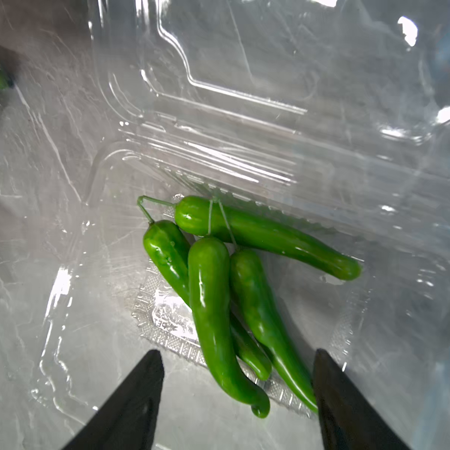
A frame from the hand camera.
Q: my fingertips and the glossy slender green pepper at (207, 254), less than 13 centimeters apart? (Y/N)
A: Y.
